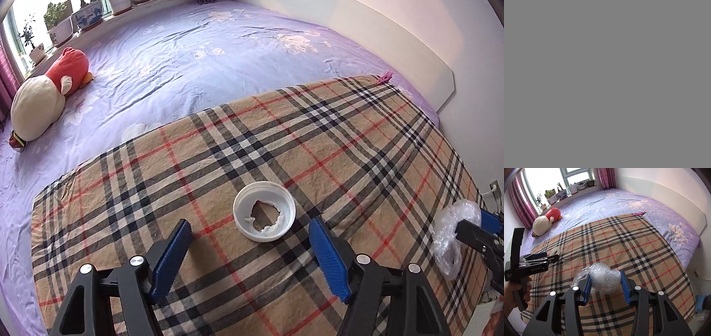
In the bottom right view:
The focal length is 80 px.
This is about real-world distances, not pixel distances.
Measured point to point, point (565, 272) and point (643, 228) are 24.9 centimeters apart.
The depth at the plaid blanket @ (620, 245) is 18.9 centimeters.
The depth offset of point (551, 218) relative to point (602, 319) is 68.0 centimeters.
